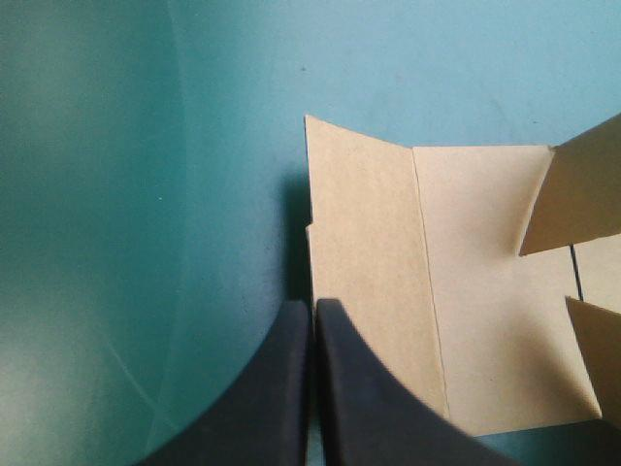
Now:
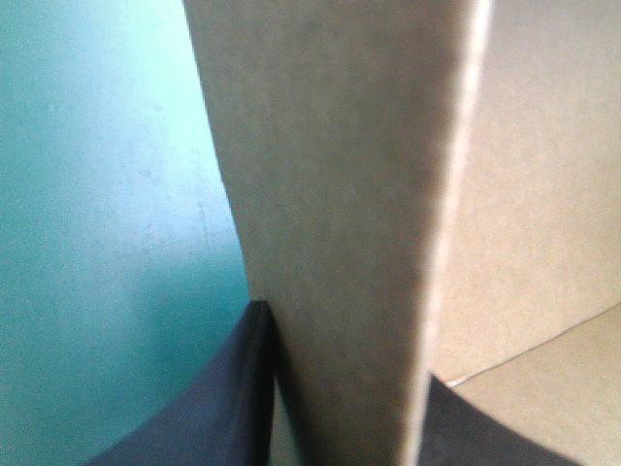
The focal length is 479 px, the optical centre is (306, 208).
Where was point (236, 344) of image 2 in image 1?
on the gripper
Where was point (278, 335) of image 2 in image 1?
on the gripper
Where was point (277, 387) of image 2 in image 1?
on the gripper
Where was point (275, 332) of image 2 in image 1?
on the gripper
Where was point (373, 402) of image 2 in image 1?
on the gripper
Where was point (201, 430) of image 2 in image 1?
on the gripper
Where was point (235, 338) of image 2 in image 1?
on the gripper
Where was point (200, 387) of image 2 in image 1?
on the gripper
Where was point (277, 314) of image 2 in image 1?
on the gripper
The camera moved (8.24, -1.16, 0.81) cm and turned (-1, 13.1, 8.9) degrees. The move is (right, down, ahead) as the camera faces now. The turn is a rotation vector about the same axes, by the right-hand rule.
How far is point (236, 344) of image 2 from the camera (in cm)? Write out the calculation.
Match in image 1: it moves with the camera, so can't triangulate
Depth by eye ≈ 9.3 cm
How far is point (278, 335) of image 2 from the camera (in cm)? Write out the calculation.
Match in image 1: it moves with the camera, so can't triangulate
Depth by eye ≈ 10.2 cm
